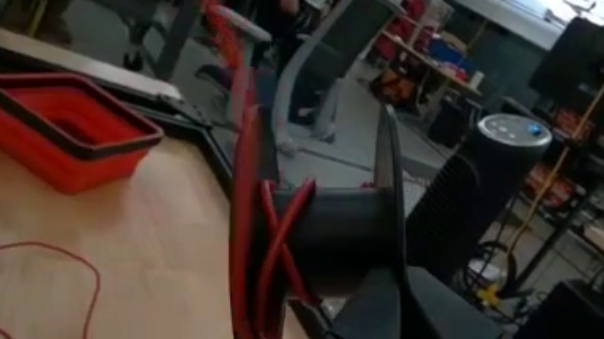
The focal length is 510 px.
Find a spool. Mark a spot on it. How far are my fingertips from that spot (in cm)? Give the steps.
Where the fingertips would meet: pixel (399, 288), depth ≈ 10.9 cm
Spool: pixel (347, 235), depth ≈ 11.6 cm
Forward = object depth - fingertip depth = 11.6 - 10.9 = 0.7 cm
Right of the fingertips ≈ -1.1 cm
Down from the fingertips ≈ -1.1 cm
Distance = √(forward² + right² + down²) = √(0.7² + (-1.1)² + (-1.1)²) = 1.7 cm
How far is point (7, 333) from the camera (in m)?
0.294
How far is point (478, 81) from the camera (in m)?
5.025
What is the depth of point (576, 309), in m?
1.813
